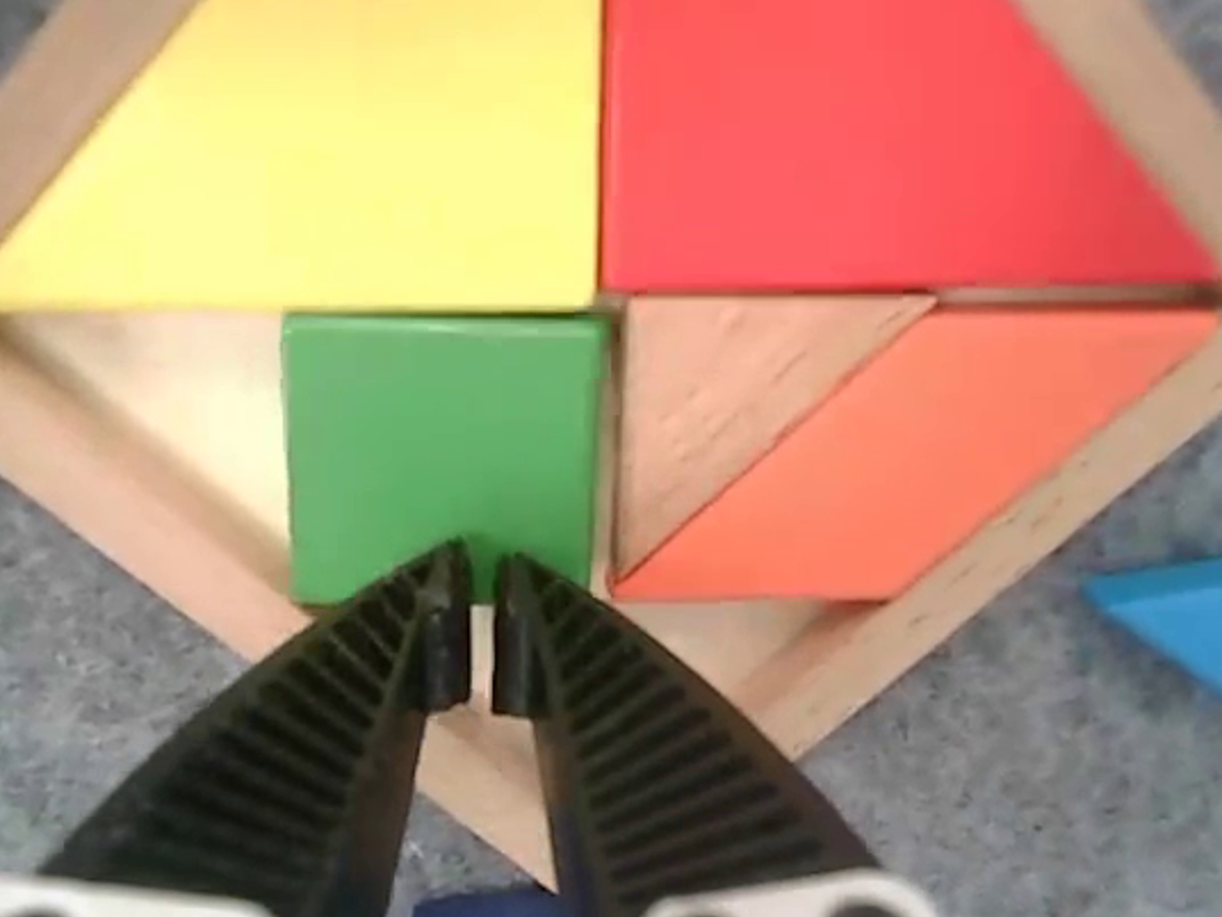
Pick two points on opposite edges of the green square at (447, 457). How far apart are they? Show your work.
Physical size ≈ 3.6 cm
Endpoints: (288, 459), (599, 457)
Size in the image = √((599 − 288)² + (459 − 457)²) = 311 px
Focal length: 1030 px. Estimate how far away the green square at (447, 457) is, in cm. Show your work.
Distance = focal length × physical size / size in the image = 1030 × 3.6 / 311 = 11.9 cm
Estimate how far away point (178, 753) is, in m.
0.09
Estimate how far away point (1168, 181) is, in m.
0.11
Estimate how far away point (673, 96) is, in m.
0.11
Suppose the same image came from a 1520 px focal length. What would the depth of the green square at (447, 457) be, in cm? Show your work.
Distance = focal length × physical size / size in the image = 1520 × 3.6 / 311 = 17.6 cm
